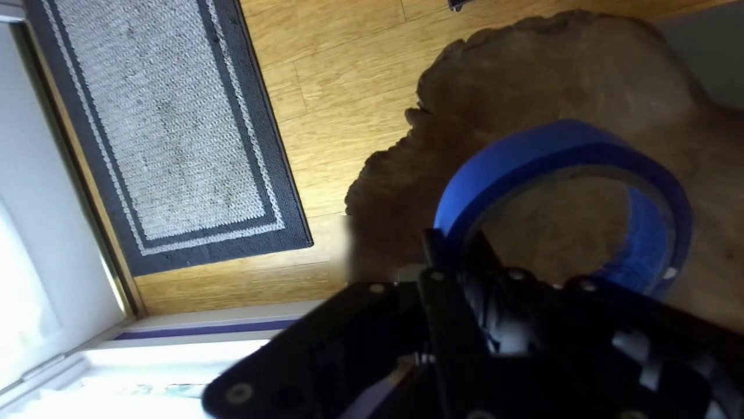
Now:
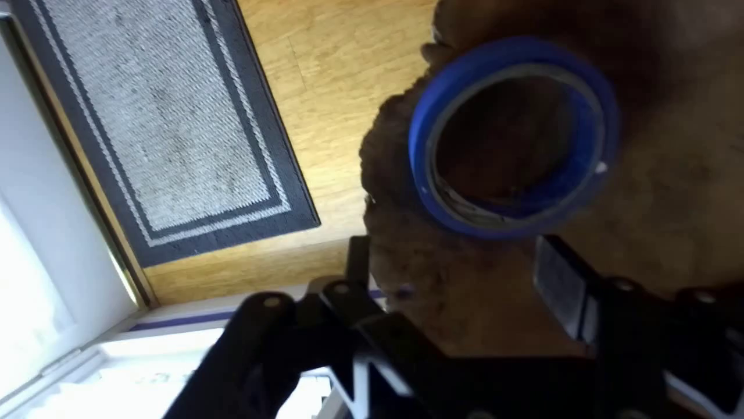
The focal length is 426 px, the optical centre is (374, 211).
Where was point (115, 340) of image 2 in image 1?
[100, 348]
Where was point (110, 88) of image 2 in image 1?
[116, 98]
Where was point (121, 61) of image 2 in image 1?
[129, 73]
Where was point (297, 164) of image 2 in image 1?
[294, 184]
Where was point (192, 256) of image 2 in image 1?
[183, 267]
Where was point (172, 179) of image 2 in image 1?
[170, 190]
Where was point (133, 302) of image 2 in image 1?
[122, 311]
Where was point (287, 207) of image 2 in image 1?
[281, 225]
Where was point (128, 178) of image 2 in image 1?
[127, 186]
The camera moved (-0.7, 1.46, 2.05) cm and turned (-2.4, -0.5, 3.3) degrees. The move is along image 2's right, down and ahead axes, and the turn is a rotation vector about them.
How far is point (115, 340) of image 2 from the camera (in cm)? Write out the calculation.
Match in image 1: (100, 348)
Lens distortion: small
Without the rotation = (100, 348) rotated by (2.4, 0.5, -3.3) degrees = (116, 343)
Shift in y = 343 - 340 = 3 px, too small to triangulate
Depth: about 146.8 cm
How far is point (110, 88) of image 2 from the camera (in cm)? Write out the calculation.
Match in image 1: (116, 98)
Lens distortion: small
Without the rotation = (116, 98) rotated by (2.4, 0.5, -3.3) degrees = (112, 94)
Shift in y = 94 - 88 = 6 px, too small to triangulate
Depth: about 133.1 cm
